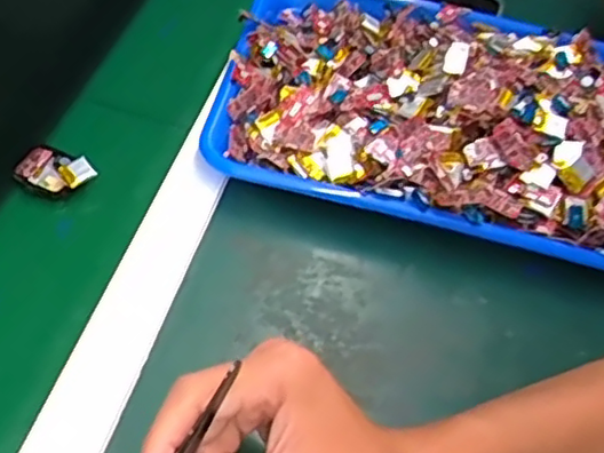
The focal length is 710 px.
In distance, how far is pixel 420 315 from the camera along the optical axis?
1.529 feet

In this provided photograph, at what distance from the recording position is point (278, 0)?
0.629 metres

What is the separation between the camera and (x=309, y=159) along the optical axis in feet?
1.616

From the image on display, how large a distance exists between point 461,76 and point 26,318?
1.138 ft

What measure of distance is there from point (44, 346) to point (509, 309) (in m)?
0.295

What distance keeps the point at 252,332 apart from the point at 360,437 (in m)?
0.136

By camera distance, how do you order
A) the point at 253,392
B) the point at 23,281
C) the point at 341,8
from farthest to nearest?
1. the point at 341,8
2. the point at 23,281
3. the point at 253,392

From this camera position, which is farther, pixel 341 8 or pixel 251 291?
pixel 341 8

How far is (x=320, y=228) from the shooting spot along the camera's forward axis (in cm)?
48.8

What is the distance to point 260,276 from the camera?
1.515 ft

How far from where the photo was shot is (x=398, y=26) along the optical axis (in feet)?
1.958

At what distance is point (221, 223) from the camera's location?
18.76 inches

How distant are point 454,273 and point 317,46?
213mm

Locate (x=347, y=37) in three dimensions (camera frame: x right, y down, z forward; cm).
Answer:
(3.4, -14.8, 57.0)

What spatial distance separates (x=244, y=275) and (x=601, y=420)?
0.214 metres

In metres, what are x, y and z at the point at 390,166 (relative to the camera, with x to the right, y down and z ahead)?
(0.058, -0.040, 0.487)

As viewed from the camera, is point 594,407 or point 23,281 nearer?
point 594,407

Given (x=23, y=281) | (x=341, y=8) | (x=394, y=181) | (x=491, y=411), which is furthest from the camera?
(x=341, y=8)

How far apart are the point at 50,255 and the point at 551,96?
0.358 m

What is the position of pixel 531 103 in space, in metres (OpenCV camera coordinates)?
(0.153, -0.083, 0.508)

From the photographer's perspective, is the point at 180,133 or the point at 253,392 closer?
the point at 253,392

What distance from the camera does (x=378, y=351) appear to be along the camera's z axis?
44.8cm

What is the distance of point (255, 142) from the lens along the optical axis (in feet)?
1.655
